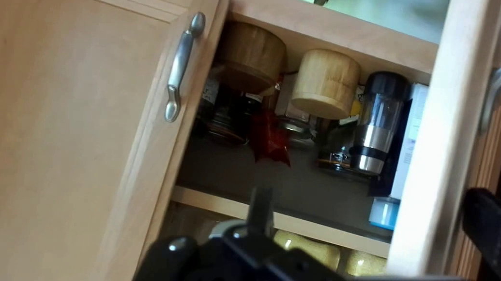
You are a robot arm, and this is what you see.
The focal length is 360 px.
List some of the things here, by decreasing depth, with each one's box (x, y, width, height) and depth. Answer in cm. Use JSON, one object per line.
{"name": "red plastic packet", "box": [248, 110, 42, 57], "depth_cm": 62.5}
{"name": "glass jar", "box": [200, 85, 62, 61], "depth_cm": 61.9}
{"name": "glass jar", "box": [317, 122, 53, 60], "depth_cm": 61.0}
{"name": "glass jar", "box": [275, 74, 40, 74], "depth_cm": 58.5}
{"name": "glass jar", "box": [191, 77, 28, 61], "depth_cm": 56.2}
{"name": "glass jar", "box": [346, 250, 41, 27], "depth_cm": 52.7}
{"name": "wooden jar lid", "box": [291, 49, 69, 71], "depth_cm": 47.3}
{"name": "wooden jar lid", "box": [216, 22, 70, 72], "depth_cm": 46.0}

